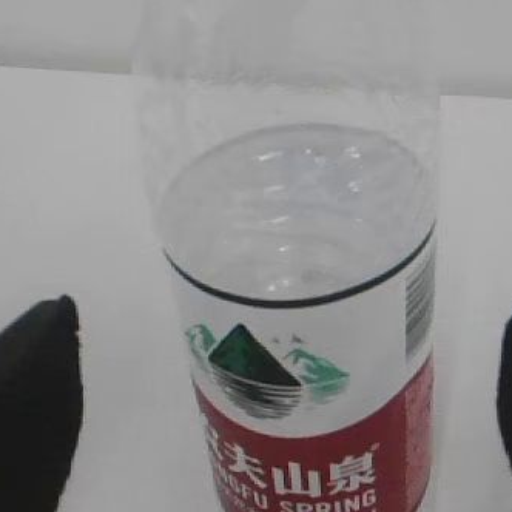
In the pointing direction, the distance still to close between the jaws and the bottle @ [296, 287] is 22 millimeters.
